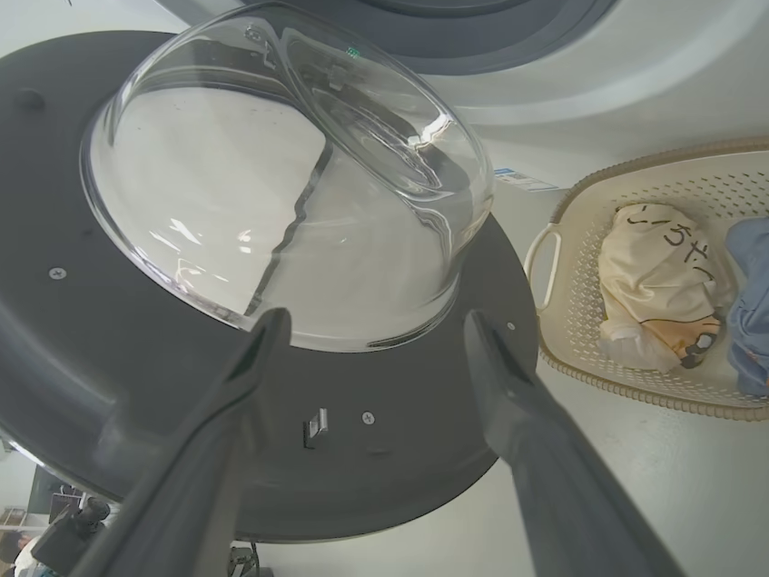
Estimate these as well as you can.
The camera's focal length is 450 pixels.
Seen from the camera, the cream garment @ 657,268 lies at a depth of 18 inches.
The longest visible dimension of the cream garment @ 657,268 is 7 inches.
